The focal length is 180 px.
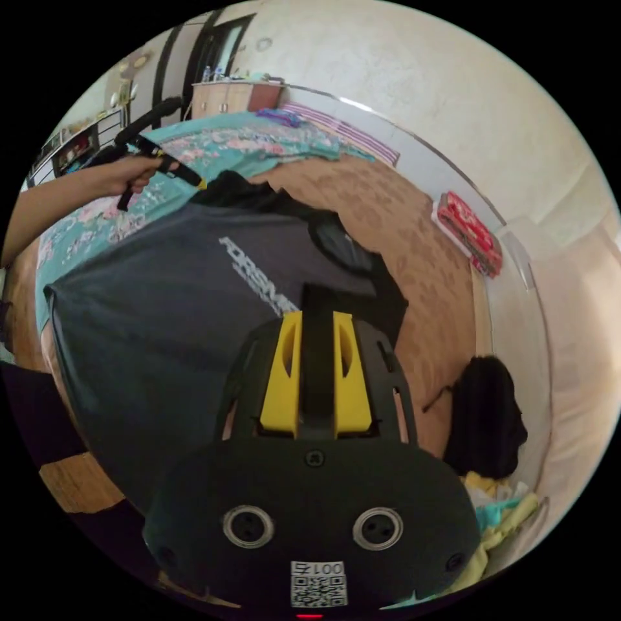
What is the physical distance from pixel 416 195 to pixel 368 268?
1.110m

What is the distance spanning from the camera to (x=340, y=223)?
487 millimetres

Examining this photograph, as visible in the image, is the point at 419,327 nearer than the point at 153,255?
No

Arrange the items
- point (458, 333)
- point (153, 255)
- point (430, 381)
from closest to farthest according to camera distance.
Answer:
point (153, 255) → point (430, 381) → point (458, 333)

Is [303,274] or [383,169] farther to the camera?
[383,169]

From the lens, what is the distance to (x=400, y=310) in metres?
0.415

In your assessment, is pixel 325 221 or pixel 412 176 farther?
pixel 412 176

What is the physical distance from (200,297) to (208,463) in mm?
296

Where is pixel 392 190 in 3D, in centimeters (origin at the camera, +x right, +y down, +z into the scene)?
(46.6, -73.6, 84.7)

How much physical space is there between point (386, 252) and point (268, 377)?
559mm

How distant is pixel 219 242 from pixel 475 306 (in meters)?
0.997

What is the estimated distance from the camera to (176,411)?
0.646 feet

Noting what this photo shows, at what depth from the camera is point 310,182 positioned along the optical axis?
1.852ft

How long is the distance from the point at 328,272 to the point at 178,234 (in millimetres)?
344

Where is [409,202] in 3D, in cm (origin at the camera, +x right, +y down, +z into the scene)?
(57.2, -67.0, 85.2)

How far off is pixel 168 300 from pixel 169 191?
1.257 feet

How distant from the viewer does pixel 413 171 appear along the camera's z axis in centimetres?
108.7

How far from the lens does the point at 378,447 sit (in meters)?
0.046

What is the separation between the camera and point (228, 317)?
282mm

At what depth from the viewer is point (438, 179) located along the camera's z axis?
3.297 feet

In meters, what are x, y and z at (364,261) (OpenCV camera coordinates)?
(0.137, -0.147, 0.452)

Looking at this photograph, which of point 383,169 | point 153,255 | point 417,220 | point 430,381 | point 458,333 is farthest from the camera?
point 383,169

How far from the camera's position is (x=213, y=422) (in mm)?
211
